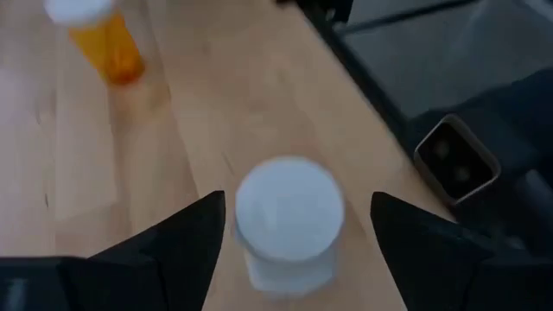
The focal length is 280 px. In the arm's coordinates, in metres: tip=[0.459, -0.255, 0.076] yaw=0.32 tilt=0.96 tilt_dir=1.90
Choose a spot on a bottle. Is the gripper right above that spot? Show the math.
Bottle: pixel (91, 17)
Spot straight below the gripper: (304, 206)
Gap right in the picture ≈ -0.143 m
Gap up in the picture ≈ 0.147 m
Picture right, in the arm's axes = (cos(yaw), sin(yaw)) = (cos(0.32), sin(0.32)) = (0.949, 0.315)
Picture up, in the arm's axes = (-sin(yaw), cos(yaw)) = (-0.315, 0.949)
Move = gap right × picture right + gap up × picture up = -0.143 × (0.949, 0.315) + 0.147 × (-0.315, 0.949) = (-0.182, 0.094) m
New position = tip + move = (0.459, -0.255) + (-0.182, 0.094) = (0.277, -0.161) m
Length of the move = √((-0.182)² + 0.094²) = 0.205 m
Lined up (within 0.02 m)? 0.205 ≥ 0.02, so no
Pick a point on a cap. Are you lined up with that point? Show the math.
Cap: pixel (72, 13)
Spot straight below the gripper: (304, 206)
Gap right in the picture ≈ -0.156 m
Gap up in the picture ≈ 0.151 m
Picture right, in the arm's axes = (cos(yaw), sin(yaw)) = (cos(0.32), sin(0.32)) = (0.949, 0.315)
Picture up, in the arm's axes = (-sin(yaw), cos(yaw)) = (-0.315, 0.949)
Move = gap right × picture right + gap up × picture up = -0.156 × (0.949, 0.315) + 0.151 × (-0.315, 0.949) = (-0.196, 0.094) m
New position = tip + move = (0.459, -0.255) + (-0.196, 0.094) = (0.263, -0.161) m
Length of the move = √((-0.196)² + 0.094²) = 0.217 m
Lined up (within 0.02 m)? 0.217 ≥ 0.02, so no
